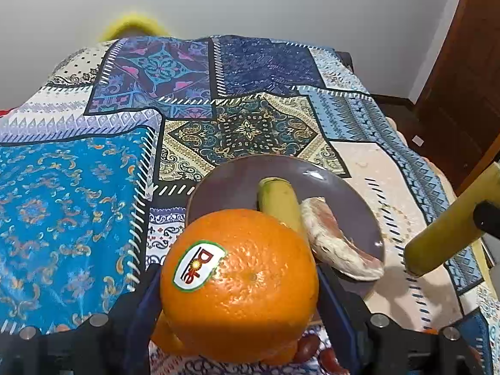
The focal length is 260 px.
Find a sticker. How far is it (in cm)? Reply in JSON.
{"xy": [202, 256], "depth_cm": 9.1}
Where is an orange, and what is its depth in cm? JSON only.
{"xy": [238, 276], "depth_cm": 8.7}
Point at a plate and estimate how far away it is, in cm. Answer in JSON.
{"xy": [229, 187], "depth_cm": 26.8}
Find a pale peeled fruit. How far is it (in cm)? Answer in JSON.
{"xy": [331, 247], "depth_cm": 21.2}
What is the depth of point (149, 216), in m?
0.243
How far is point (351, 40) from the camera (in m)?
1.289
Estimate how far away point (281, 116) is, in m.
0.384
